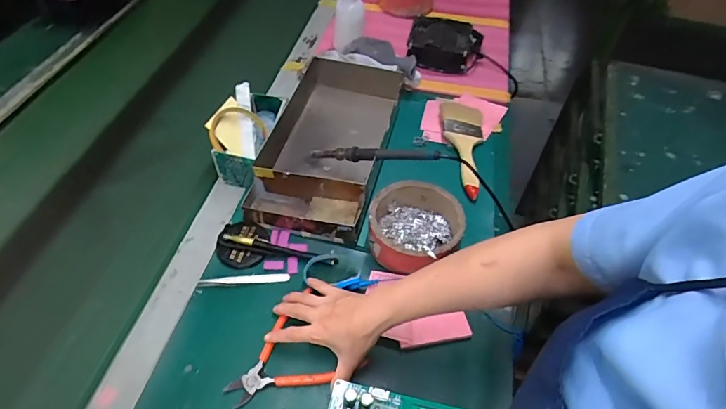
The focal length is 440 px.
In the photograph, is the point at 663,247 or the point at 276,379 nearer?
the point at 663,247

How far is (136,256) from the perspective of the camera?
708 millimetres

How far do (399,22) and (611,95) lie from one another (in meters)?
0.488

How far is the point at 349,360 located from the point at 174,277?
0.840 feet

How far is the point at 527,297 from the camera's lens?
0.402 metres

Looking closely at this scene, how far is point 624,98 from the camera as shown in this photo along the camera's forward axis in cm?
95.1

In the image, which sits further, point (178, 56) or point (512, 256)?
point (178, 56)

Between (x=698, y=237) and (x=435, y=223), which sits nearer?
(x=698, y=237)

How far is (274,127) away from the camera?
2.266ft

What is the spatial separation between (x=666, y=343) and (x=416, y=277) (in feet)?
0.780

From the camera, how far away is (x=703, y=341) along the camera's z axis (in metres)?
0.210

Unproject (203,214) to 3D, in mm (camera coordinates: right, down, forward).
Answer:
(-225, 14, 619)

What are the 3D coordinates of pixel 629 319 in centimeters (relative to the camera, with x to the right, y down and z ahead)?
(15.2, 6.5, 25.1)

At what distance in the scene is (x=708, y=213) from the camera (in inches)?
9.34

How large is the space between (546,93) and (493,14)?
4.495 ft

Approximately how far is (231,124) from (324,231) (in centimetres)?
21.9

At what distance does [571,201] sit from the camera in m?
1.040

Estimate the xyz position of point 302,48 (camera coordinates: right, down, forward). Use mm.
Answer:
(-122, -313, 886)

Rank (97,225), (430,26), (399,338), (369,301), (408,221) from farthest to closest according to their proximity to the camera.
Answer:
1. (430,26)
2. (97,225)
3. (408,221)
4. (399,338)
5. (369,301)

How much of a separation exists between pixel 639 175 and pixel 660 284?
2.072 ft

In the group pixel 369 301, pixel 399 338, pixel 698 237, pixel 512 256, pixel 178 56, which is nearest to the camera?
pixel 698 237

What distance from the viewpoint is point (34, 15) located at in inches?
35.56

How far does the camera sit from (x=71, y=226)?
65.5 centimetres
